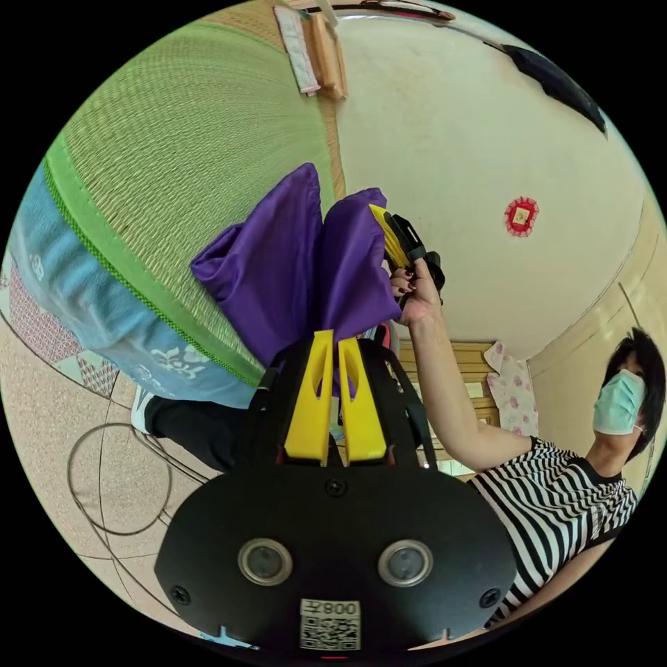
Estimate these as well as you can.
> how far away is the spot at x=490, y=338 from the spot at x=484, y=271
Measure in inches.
38in
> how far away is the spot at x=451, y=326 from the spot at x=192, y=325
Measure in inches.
71in
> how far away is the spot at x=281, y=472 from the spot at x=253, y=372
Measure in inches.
6in
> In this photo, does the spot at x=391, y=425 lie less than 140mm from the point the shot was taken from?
Yes
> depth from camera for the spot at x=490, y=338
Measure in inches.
62in
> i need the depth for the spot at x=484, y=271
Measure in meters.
0.97m
